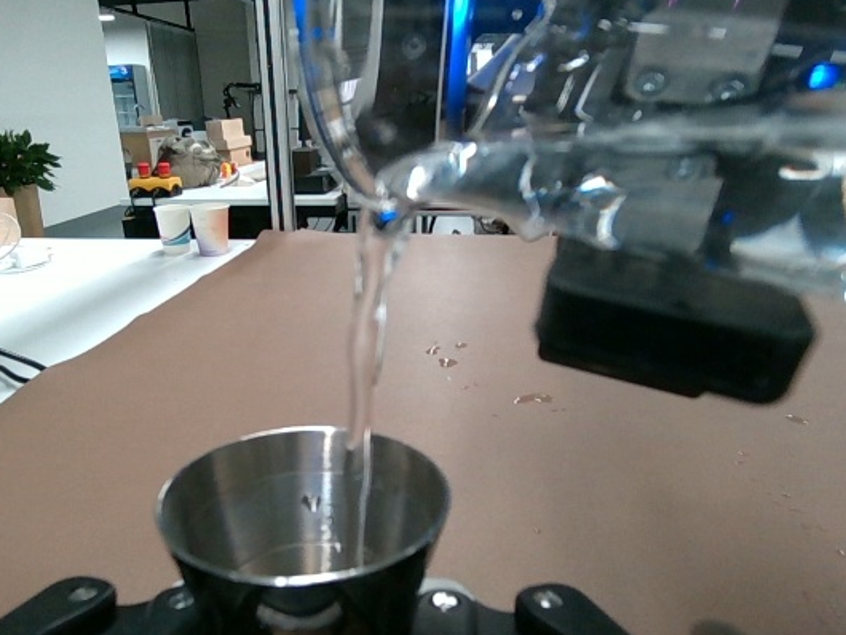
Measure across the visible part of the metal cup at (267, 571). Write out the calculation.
Actual size ≈ 3.9 cm
Edge pixels: (182, 571), (423, 571)
Size in pixels = 423 - 182 = 241 px
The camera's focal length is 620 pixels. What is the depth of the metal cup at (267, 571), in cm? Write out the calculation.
Depth = focal length * actual size / size in pixels = 620 * 3.9 / 241 = 10.0 cm
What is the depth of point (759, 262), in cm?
12.3
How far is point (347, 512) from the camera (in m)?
0.14
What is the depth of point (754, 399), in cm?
13.9
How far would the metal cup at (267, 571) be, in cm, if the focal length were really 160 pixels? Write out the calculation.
Depth = focal length * actual size / size in pixels = 160 * 3.9 / 241 = 2.6 cm
